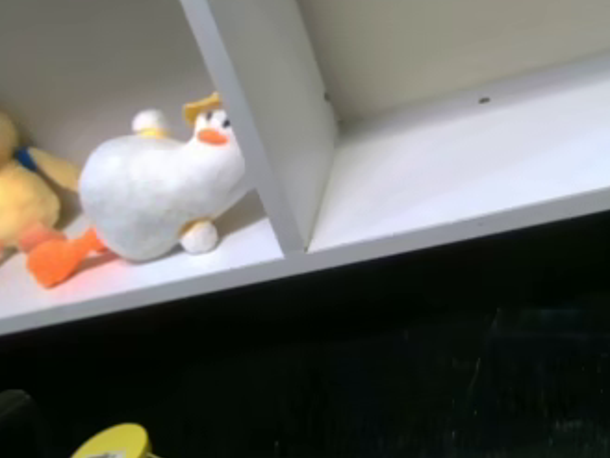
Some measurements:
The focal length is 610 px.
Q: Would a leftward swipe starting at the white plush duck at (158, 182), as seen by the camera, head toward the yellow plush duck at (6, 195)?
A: yes
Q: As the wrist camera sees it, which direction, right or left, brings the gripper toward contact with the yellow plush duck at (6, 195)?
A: left
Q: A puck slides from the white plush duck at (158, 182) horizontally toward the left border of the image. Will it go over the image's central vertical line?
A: no
